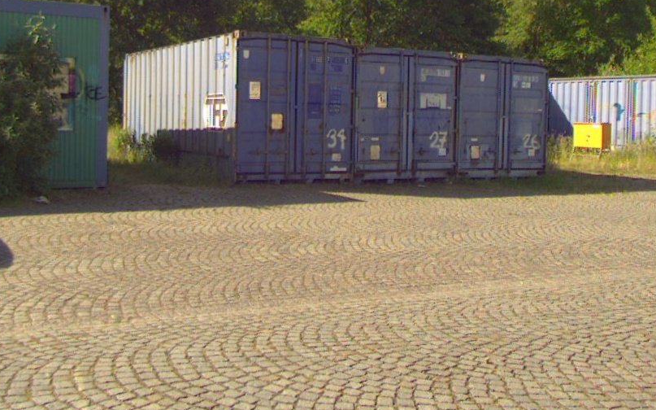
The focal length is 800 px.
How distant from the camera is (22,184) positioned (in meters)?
11.9

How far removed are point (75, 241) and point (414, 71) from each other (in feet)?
30.9

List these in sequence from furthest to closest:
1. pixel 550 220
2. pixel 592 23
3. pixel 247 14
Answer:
1. pixel 592 23
2. pixel 247 14
3. pixel 550 220

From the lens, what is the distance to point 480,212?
1154 centimetres

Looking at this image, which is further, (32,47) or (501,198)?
(501,198)

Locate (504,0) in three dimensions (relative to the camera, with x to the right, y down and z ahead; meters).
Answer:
(11.35, -12.68, 51.44)

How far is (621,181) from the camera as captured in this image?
56.0 feet

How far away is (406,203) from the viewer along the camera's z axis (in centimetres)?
1214

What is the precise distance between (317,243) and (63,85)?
634cm

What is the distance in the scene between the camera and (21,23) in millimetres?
12083

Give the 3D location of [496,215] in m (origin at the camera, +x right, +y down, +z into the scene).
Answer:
(2.33, 0.14, 11.41)

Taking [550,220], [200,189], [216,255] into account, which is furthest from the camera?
[200,189]

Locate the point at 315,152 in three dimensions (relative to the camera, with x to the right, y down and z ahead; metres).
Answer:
(-0.25, -0.96, 15.18)

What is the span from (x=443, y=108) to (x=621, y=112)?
10598 millimetres

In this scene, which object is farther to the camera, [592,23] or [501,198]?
[592,23]

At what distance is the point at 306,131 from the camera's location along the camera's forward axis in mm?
15089

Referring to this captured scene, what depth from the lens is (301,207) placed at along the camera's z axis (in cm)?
1148

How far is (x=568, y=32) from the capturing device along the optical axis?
48227 mm

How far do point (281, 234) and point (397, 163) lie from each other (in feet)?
24.1

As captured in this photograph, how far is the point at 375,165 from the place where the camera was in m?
16.0

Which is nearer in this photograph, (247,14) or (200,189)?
(200,189)

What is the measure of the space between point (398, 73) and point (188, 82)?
4244mm

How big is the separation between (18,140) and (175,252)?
4.43 metres
